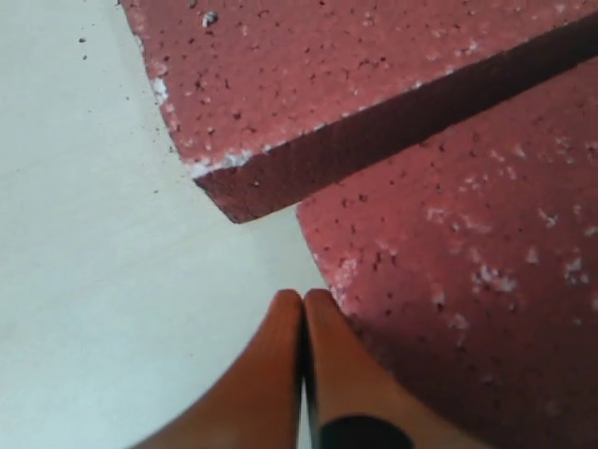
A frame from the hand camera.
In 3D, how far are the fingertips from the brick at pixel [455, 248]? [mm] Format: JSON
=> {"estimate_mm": 45}
